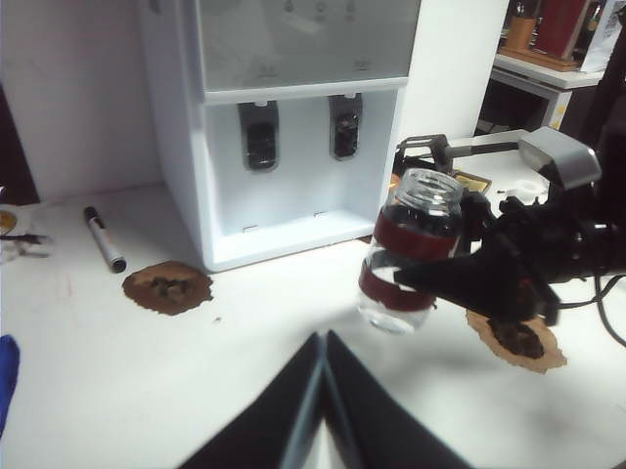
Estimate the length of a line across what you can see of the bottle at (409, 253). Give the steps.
Actual span: about 12.9 cm
Opposite edges: (384, 329), (437, 171)
Span in the image = sqrt((437 - 384)^2 + (329 - 171)^2) = 167 px
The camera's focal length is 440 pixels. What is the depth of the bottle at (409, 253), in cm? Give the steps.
Distance from the camera = focal length * actual span / span in the image = 440 * 12.9 / 167 = 34.0 cm
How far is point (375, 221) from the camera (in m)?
0.618
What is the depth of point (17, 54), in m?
0.567
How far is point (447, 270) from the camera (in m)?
0.310
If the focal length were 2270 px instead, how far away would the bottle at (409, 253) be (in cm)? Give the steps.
Distance from the camera = focal length * actual span / span in the image = 2270 * 12.9 / 167 = 175.3 cm
